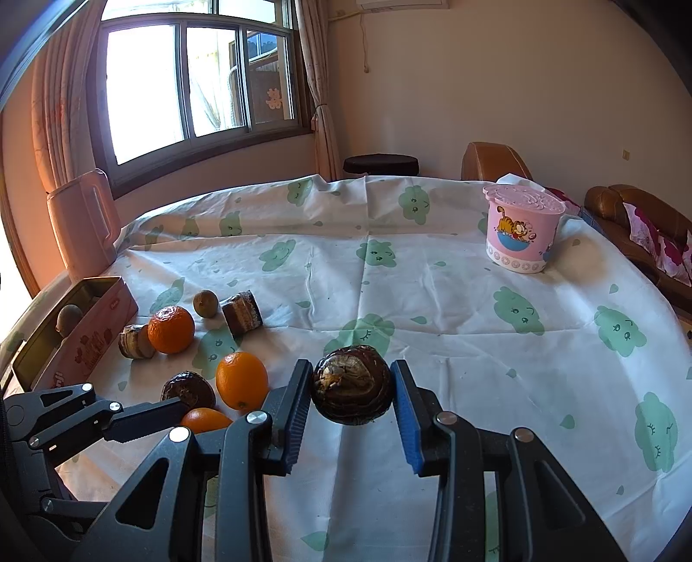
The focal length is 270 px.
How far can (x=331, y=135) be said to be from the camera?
6.686 ft

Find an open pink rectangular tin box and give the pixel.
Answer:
[82,333]

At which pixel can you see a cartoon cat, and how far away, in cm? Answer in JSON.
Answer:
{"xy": [521, 234], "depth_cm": 23.7}

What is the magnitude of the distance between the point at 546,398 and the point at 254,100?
86.75 inches

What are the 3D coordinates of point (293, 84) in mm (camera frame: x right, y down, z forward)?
(-470, -1805, 1672)

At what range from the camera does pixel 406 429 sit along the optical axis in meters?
0.083

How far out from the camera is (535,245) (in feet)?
0.775

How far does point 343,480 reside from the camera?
0.118 meters

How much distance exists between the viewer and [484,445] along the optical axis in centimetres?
6.7

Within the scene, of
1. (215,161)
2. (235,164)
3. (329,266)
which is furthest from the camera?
(235,164)

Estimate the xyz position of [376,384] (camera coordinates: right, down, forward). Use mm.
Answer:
(11, 35, 103)

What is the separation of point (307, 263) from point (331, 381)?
0.700 ft

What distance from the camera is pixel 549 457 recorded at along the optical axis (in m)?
0.050

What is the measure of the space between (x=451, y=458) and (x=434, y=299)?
0.189 m

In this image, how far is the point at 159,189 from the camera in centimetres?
102.2

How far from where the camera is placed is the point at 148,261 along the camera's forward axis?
0.350 metres

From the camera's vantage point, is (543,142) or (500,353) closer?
(500,353)

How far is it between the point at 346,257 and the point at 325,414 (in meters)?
0.221
